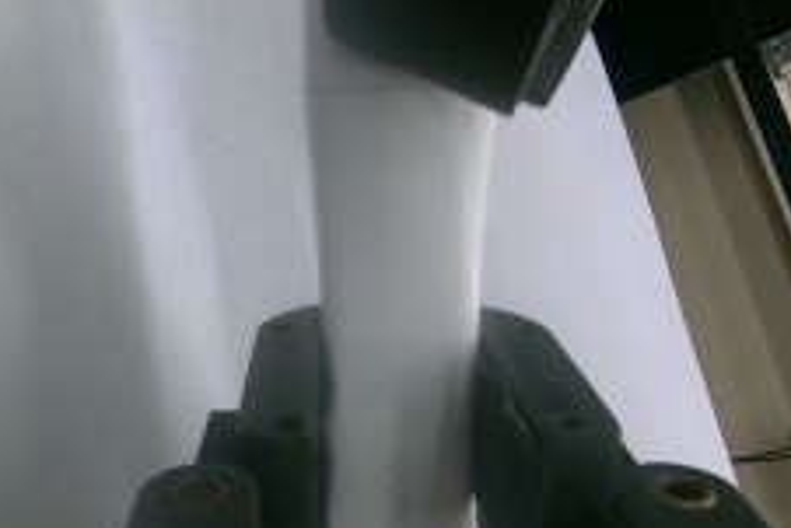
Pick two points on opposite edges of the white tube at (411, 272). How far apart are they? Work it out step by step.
Physical size ≈ 1.8 cm
Edge pixels: (322, 278), (476, 268)
Size in the image = √((476 - 322)² + (278 - 268)²) = 154 px
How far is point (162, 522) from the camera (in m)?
0.07
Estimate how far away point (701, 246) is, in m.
1.47
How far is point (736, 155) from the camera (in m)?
1.45
